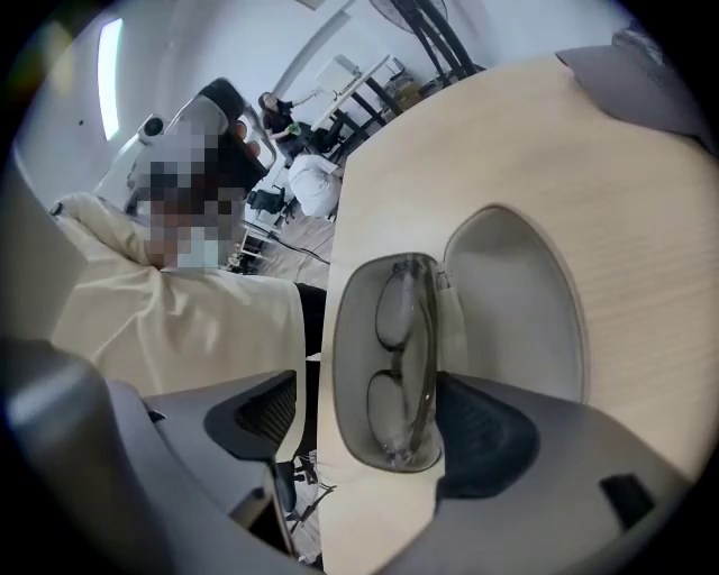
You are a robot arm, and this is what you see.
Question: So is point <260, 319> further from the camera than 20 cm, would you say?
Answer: yes

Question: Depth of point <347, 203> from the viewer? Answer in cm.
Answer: Approximately 29.9 cm.

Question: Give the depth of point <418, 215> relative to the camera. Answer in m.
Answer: About 0.182 m from the camera.

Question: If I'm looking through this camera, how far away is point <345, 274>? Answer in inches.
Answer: 10.3 in, roughly.

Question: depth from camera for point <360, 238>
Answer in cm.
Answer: It's about 25.1 cm away.

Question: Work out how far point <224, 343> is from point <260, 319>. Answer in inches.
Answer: Straight line: 2.9 in.

